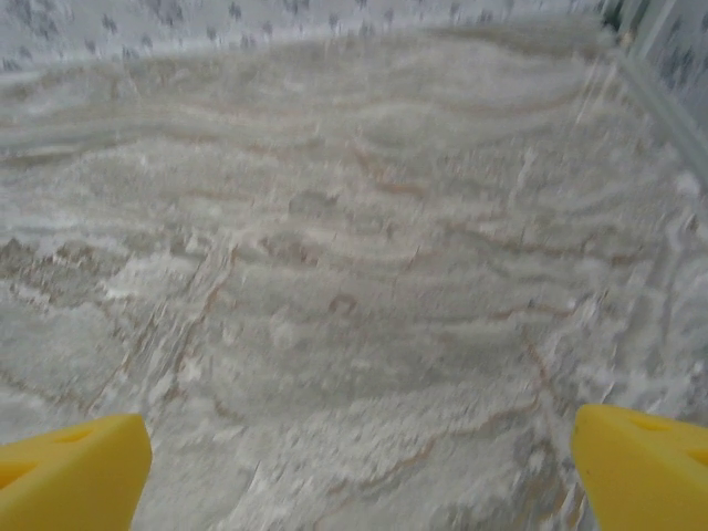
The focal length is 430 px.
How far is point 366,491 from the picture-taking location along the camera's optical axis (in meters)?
0.190

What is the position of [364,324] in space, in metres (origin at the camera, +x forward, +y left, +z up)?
(0.233, -0.004, -0.032)

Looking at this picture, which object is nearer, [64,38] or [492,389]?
[492,389]

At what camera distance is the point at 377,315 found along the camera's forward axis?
0.236 m

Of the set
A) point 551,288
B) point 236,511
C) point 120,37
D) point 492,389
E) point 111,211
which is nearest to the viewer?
point 236,511

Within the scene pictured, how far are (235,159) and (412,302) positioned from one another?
0.166 meters

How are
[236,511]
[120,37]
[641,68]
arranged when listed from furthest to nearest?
1. [120,37]
2. [641,68]
3. [236,511]

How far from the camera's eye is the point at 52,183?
12.01 inches

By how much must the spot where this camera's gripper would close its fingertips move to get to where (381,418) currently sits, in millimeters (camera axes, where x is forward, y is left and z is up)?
(113, -11, -38)

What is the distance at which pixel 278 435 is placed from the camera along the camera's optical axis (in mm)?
205

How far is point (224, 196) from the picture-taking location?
28.9 centimetres

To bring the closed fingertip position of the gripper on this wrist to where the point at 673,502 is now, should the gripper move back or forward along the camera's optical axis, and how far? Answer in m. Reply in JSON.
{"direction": "back", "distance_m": 0.027}

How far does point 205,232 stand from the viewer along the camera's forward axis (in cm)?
27.3

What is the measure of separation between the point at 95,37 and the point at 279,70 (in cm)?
15.9

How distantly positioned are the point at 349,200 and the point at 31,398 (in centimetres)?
20.6

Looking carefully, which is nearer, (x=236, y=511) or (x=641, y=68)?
(x=236, y=511)

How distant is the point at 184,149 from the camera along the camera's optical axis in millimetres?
316

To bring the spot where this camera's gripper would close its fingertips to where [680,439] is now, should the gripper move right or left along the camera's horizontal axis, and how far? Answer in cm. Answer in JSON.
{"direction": "right", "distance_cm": 5.4}

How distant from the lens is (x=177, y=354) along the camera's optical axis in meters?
0.230

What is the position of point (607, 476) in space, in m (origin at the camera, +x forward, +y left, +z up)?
(0.082, -0.048, -0.041)

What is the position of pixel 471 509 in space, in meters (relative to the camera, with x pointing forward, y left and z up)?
(0.183, -0.050, -0.105)

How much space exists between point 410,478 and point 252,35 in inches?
14.43

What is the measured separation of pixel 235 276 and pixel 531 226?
18.1 centimetres

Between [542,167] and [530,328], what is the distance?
0.121 meters

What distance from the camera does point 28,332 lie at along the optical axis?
241mm

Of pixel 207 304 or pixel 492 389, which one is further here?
pixel 207 304

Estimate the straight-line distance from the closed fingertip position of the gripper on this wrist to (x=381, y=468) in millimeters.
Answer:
116
